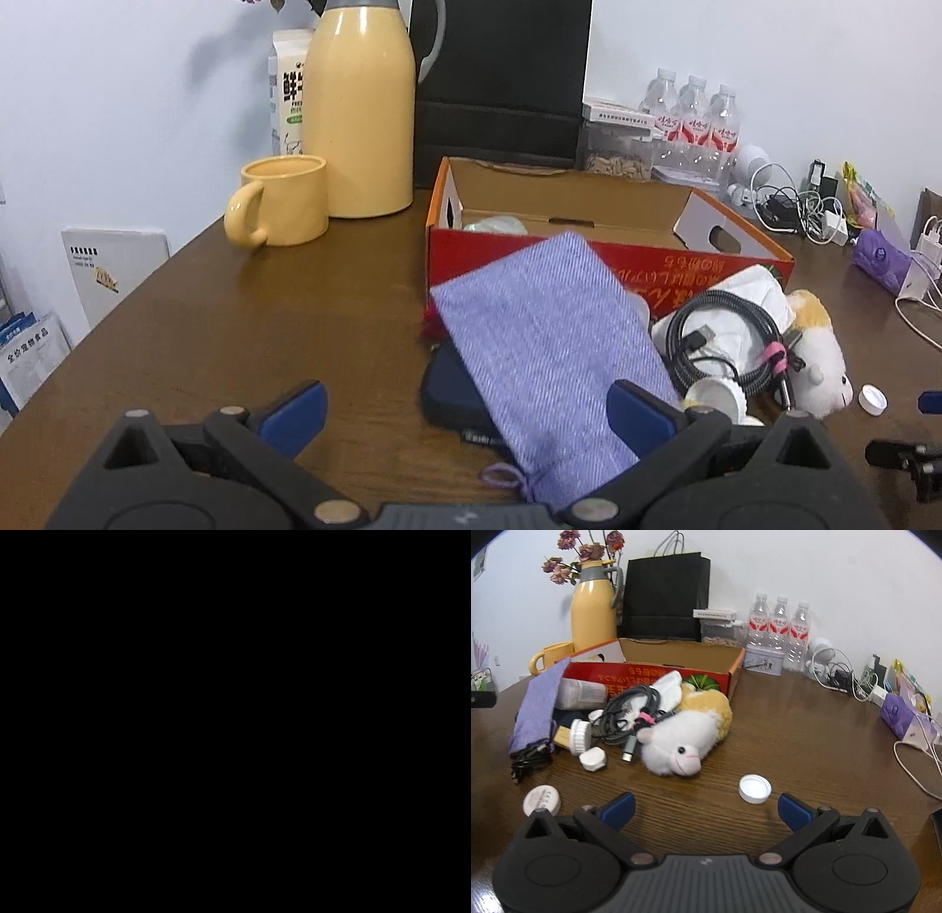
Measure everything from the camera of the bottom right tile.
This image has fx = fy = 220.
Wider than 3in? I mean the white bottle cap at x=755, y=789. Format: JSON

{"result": false}

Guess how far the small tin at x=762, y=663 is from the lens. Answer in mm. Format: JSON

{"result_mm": 539}

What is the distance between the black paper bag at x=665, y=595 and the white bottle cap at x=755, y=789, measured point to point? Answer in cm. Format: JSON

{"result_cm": 59}

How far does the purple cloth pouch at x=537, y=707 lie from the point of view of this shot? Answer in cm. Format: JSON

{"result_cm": 22}

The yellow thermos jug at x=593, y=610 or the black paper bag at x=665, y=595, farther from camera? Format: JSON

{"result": "black paper bag"}

